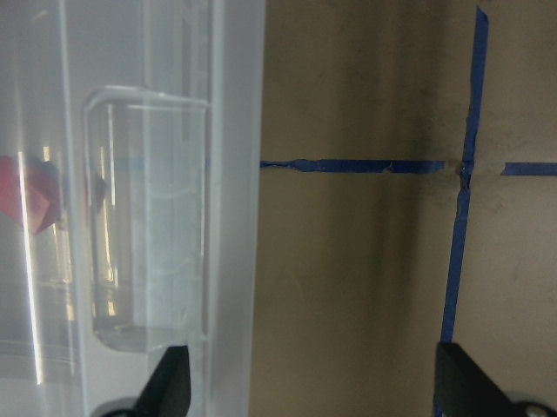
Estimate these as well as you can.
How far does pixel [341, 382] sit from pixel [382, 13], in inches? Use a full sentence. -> The distance separating pixel [382, 13] and pixel [341, 382] is roughly 11.8 in.
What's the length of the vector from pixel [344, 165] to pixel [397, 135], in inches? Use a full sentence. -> In the real scene, pixel [344, 165] and pixel [397, 135] are separated by 1.8 in, point to point.
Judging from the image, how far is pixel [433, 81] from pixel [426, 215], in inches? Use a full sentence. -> The distance separating pixel [433, 81] and pixel [426, 215] is roughly 4.0 in.
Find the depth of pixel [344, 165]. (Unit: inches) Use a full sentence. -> Pixel [344, 165] appears at a camera distance of 12.2 in.
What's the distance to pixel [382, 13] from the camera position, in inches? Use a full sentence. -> Pixel [382, 13] is at a depth of 11.3 in.
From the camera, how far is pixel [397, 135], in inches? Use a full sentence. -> The camera depth at pixel [397, 135] is 12.0 in.
